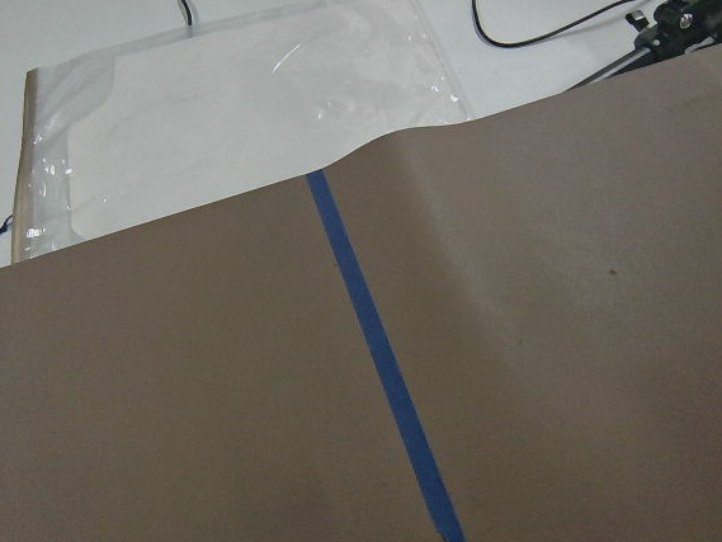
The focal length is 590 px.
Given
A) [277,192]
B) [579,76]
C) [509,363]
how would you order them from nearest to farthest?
1. [509,363]
2. [277,192]
3. [579,76]

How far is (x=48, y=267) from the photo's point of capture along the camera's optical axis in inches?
12.67

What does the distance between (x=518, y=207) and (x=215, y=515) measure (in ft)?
0.699

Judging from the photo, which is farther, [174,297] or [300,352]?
[174,297]

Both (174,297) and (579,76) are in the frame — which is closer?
(174,297)

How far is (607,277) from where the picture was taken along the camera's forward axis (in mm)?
294

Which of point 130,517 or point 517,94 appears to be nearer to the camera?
point 130,517

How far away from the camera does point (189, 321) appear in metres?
0.300

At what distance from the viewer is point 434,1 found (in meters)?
0.563

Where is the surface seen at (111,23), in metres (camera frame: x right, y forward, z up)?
(-0.245, 0.578, 0.243)

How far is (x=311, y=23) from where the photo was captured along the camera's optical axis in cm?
55.8

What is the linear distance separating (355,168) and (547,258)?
0.380ft

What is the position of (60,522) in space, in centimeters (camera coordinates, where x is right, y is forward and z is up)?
(-13.3, 25.7, -11.1)

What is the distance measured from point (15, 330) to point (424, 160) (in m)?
0.237

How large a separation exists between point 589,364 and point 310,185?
17.3 cm

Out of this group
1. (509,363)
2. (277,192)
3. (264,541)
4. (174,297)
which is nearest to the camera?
(264,541)

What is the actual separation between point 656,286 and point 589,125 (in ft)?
0.345

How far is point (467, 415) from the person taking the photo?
0.870ft

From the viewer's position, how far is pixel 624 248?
301 millimetres

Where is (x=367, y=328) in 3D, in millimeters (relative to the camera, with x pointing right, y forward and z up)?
(3, 290, -28)

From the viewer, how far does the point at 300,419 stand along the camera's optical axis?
271 mm

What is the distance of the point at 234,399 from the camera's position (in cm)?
27.8

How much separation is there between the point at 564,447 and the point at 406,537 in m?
0.078
